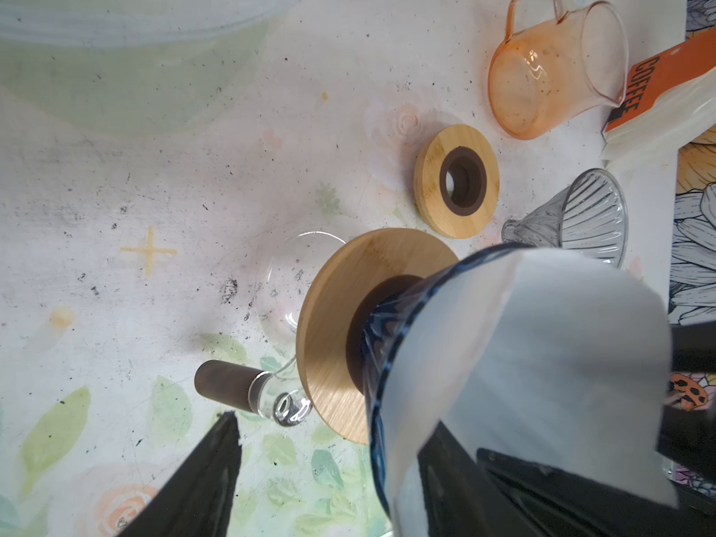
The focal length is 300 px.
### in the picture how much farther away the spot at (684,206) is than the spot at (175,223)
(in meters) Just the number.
0.420

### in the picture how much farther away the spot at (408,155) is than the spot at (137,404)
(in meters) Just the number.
0.095

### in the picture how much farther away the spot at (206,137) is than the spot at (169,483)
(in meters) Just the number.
0.143

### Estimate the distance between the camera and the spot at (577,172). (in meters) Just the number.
0.432

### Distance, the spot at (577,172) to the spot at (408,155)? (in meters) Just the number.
0.281

